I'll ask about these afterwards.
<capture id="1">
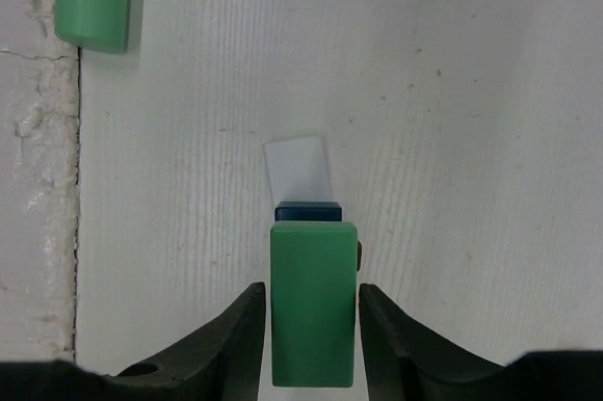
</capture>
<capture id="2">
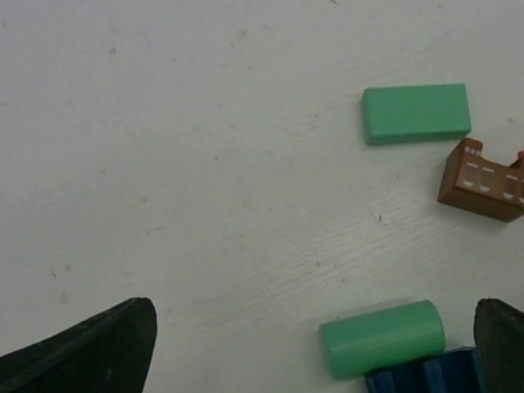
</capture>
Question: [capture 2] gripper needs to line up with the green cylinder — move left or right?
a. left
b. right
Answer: b.

